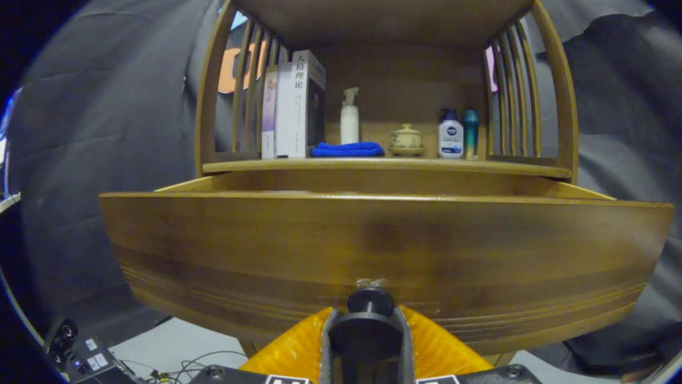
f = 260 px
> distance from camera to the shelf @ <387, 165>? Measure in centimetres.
29.7cm
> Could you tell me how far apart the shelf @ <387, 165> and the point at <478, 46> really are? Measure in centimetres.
54.6cm
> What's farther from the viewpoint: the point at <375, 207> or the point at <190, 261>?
the point at <190, 261>
